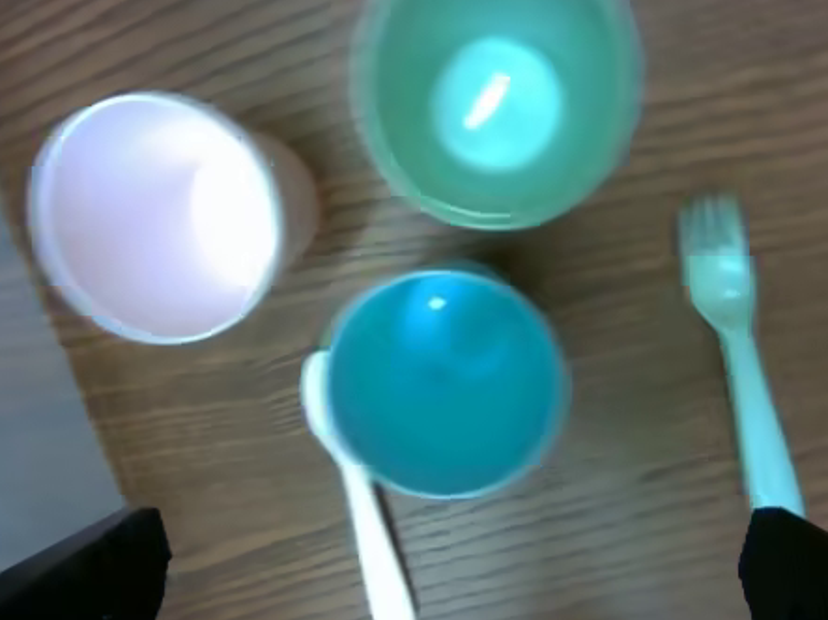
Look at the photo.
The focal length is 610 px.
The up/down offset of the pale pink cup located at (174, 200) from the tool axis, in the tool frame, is 1.7 cm up.
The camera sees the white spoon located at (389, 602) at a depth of 30.4 cm.
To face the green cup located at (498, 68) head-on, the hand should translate 2.0 cm to the right and 6.3 cm up.
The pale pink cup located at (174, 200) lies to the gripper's left.
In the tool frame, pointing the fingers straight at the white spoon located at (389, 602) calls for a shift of 2.9 cm to the left and 18.4 cm down.
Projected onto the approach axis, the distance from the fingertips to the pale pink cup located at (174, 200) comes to 15.6 cm.
